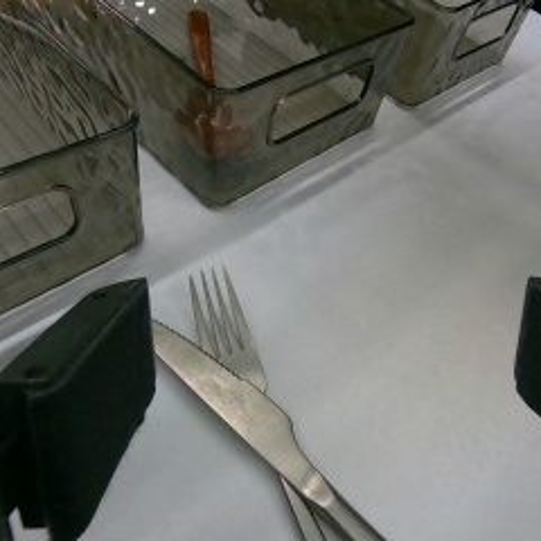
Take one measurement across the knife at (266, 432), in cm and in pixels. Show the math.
True size ≈ 1.9 cm
Edges: (253, 446), (284, 413)
Size in pixels = √((284 - 253)² + (446 - 413)²) = 45 px
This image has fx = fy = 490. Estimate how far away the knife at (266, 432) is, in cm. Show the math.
Distance from the camera = focal length × true size / size in pixels = 490 × 1.9 / 45 = 20.7 cm
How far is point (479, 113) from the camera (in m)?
0.386
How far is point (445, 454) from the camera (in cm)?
21.5
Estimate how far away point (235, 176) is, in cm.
26.4
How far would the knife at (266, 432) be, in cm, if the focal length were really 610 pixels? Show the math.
Distance from the camera = focal length × true size / size in pixels = 610 × 1.9 / 45 = 25.8 cm
